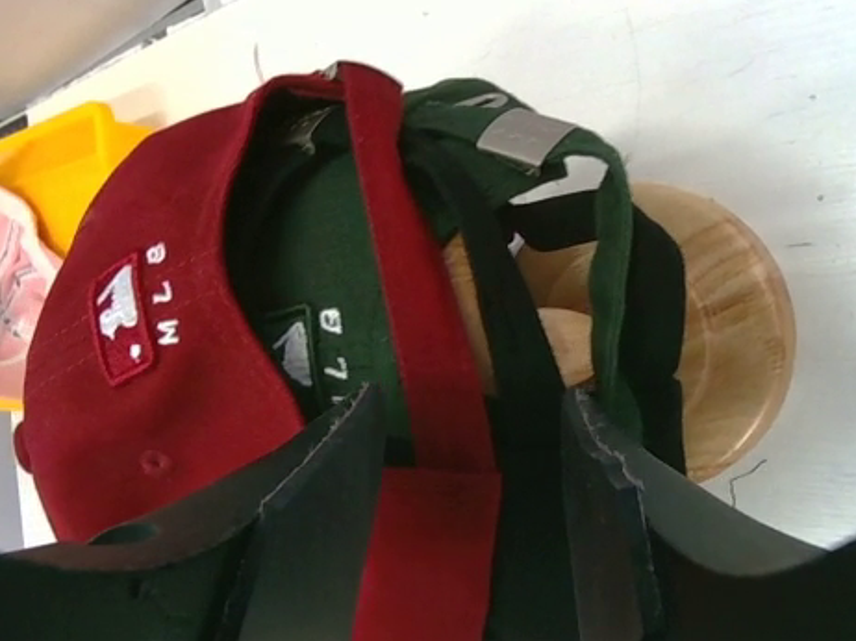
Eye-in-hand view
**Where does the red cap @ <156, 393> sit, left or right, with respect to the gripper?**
left

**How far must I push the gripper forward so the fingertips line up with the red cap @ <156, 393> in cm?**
1.2

